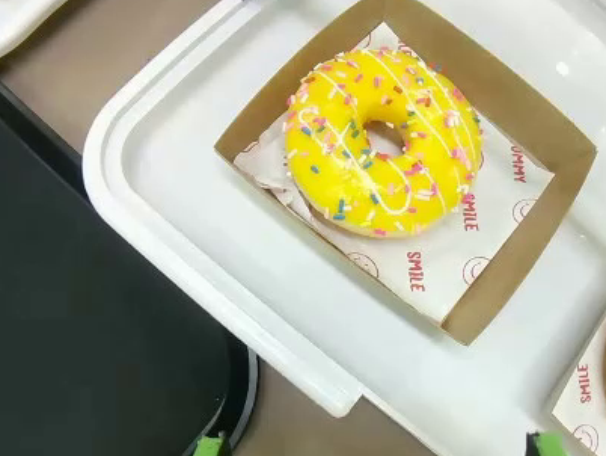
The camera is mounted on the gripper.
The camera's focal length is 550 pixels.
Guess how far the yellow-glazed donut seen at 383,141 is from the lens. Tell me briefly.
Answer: About 256 mm from the camera.
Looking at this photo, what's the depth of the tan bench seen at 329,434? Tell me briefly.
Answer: 241 mm or so.
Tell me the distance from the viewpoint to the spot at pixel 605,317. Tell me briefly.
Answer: Estimated at 247 mm.
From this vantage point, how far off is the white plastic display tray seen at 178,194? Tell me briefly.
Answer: 256 mm from the camera.
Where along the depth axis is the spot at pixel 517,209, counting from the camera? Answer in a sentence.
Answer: It's roughly 265 mm from the lens.
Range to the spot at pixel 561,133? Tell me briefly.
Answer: Close to 253 mm.
